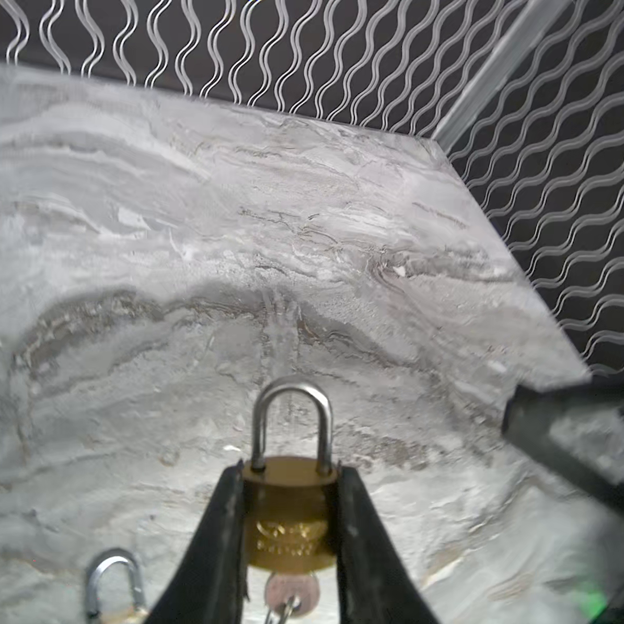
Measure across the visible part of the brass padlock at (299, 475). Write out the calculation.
Physical size ~ 2.3 cm
Endpoints: (243, 475), (337, 475)
Size in pixels = 337 - 243 = 94 px
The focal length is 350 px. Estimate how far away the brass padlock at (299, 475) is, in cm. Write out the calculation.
Depth = focal length * physical size / size in pixels = 350 * 2.3 / 94 = 8.6 cm
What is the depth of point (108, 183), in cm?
39.1
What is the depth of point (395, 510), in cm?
32.8
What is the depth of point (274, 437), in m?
0.32
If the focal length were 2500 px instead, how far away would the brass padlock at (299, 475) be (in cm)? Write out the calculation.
Depth = focal length * physical size / size in pixels = 2500 * 2.3 / 94 = 61.2 cm
